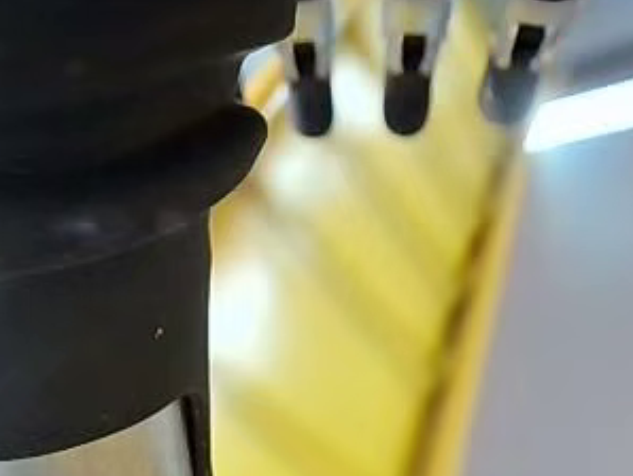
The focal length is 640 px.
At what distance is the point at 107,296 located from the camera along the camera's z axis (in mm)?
82

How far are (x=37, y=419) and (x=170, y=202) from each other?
3.5cm

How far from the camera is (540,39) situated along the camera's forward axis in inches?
6.15

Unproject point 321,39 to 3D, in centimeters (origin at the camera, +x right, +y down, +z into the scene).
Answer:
(0.1, -5.0, 15.9)

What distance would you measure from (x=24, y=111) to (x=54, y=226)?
1.3 cm

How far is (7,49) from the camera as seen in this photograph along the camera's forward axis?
5.1 centimetres

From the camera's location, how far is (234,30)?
0.06 metres

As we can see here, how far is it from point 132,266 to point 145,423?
0.02 meters

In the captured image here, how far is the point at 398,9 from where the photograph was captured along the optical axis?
0.519 ft

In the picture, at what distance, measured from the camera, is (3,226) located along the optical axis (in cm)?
6.3

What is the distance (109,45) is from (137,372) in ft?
0.15

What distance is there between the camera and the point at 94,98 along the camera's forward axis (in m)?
0.06

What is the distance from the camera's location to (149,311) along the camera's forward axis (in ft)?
0.28

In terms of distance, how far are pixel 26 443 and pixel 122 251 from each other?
0.03 meters

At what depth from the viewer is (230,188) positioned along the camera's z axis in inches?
3.03

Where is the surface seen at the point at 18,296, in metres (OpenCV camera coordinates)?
(-0.037, 0.007, 0.079)

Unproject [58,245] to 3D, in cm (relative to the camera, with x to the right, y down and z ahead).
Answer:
(-2.6, 0.1, 6.6)
